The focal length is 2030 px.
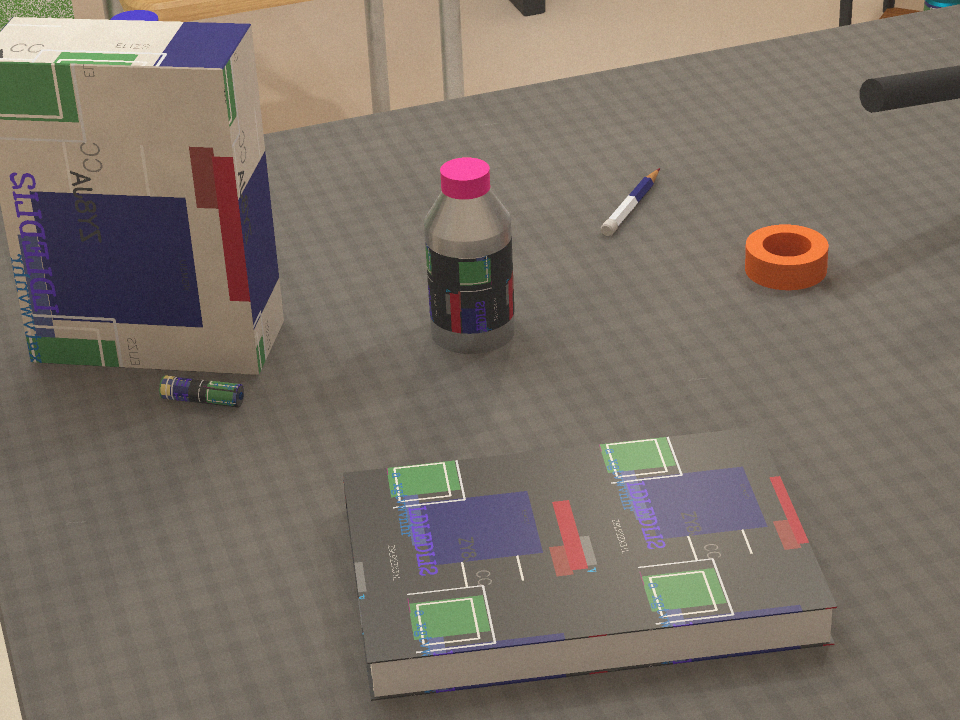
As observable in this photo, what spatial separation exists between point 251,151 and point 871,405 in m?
0.400

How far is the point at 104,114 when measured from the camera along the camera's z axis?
1.178m

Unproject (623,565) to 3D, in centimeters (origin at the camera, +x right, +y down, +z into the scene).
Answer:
(7.4, 10.6, 105.0)

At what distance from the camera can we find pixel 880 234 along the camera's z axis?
4.519 feet

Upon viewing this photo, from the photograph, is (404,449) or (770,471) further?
(404,449)

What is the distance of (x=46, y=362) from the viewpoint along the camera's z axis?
1283 millimetres

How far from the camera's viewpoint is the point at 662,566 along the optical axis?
1048 mm

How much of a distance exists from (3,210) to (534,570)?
1.353 feet

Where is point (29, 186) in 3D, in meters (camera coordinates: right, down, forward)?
(-0.269, -0.104, 1.213)

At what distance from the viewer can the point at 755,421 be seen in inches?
47.16

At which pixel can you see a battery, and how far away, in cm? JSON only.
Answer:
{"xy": [201, 391], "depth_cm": 122.9}

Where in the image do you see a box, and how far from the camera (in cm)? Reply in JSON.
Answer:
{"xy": [138, 194], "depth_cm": 120.4}

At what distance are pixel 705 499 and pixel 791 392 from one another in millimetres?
154

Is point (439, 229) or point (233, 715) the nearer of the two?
point (233, 715)

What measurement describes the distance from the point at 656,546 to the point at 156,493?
0.296m

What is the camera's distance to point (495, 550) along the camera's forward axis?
1.065 meters

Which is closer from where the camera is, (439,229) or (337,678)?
(337,678)

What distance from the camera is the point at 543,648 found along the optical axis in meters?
1.007

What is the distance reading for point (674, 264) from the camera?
1355mm
